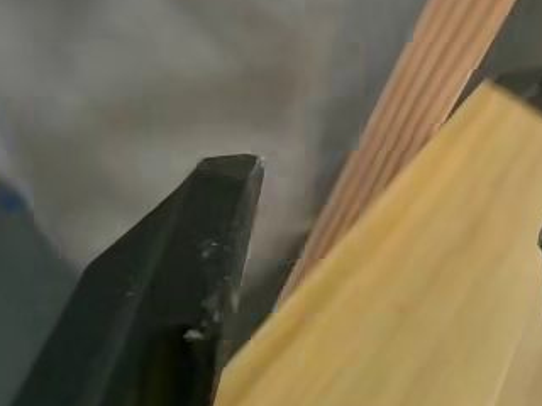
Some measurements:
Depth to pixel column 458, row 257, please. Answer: 362 mm
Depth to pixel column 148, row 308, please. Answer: 65 mm
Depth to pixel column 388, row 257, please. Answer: 355 mm
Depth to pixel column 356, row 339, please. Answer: 310 mm
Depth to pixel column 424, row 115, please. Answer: 411 mm
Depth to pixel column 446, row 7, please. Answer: 352 mm
